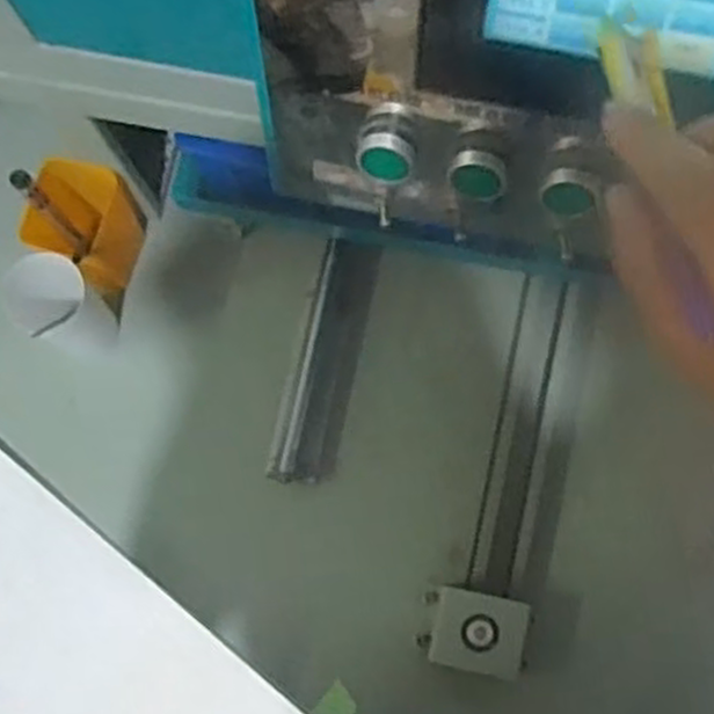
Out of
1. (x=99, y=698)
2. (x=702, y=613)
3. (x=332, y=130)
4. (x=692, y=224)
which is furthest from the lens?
(x=702, y=613)

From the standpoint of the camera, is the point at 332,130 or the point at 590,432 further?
the point at 590,432

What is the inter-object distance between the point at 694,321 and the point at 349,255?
493 mm

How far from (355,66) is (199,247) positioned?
1.321ft

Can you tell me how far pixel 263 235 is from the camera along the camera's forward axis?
792mm

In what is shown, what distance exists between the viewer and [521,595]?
2.266ft

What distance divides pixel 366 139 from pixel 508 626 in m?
0.39

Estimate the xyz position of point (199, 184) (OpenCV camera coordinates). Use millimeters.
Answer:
(-122, -133, 708)

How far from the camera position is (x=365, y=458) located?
2.412 ft

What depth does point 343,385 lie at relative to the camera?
0.74 metres

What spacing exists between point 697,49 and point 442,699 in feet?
1.70

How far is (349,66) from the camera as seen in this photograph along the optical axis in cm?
40.0

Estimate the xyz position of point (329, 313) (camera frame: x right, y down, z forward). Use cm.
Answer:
(-2.3, -3.5, 74.6)

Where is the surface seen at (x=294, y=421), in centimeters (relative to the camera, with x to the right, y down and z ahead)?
(-5.1, 5.4, 72.5)

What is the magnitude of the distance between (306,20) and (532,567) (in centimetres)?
47.3

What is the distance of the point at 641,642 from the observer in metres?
0.69

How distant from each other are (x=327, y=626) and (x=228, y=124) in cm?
38.2

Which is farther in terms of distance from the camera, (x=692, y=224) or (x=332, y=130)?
(x=332, y=130)

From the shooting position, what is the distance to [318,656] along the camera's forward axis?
0.68 metres

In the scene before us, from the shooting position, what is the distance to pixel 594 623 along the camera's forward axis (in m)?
0.69

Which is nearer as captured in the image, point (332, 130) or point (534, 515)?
point (332, 130)

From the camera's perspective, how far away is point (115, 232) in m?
0.75

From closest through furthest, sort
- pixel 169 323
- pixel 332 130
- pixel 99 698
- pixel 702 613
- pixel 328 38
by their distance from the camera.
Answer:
pixel 99 698
pixel 328 38
pixel 332 130
pixel 702 613
pixel 169 323
